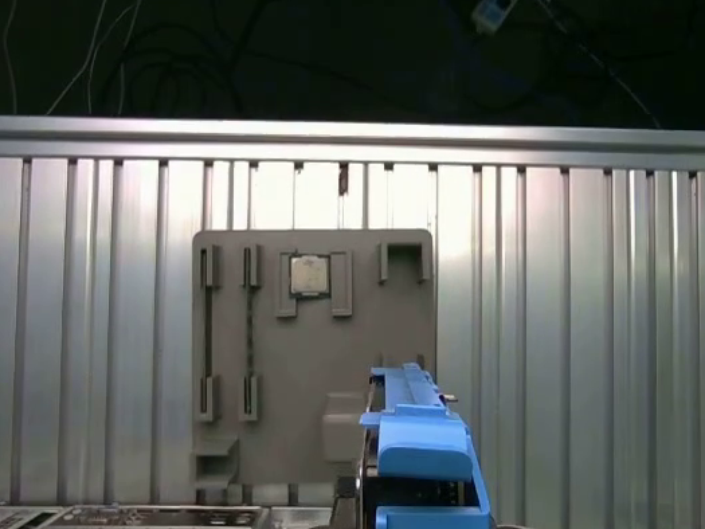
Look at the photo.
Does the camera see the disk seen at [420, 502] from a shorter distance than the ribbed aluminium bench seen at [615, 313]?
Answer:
Yep
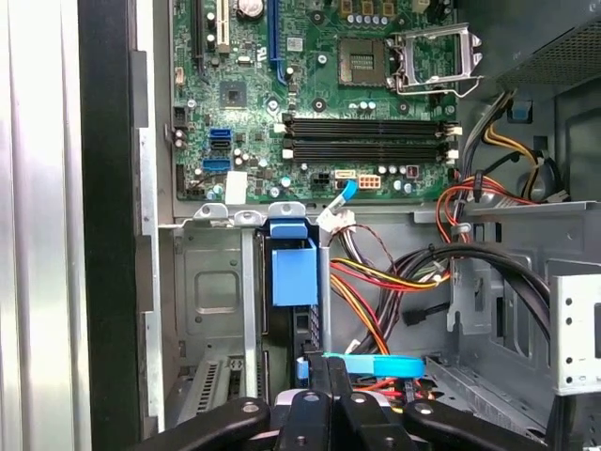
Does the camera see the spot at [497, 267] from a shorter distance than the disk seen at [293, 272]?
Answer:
Nope
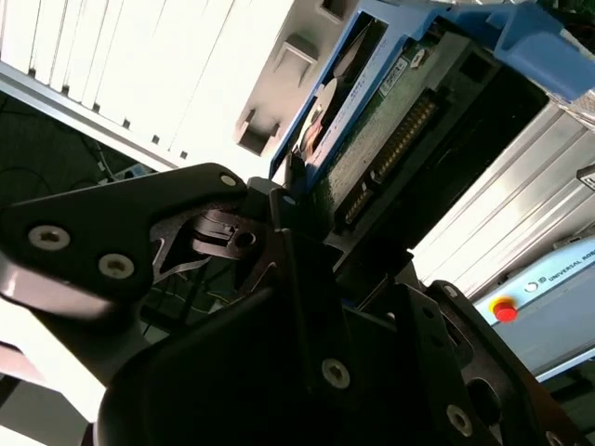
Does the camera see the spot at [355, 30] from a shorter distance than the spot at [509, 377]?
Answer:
Nope
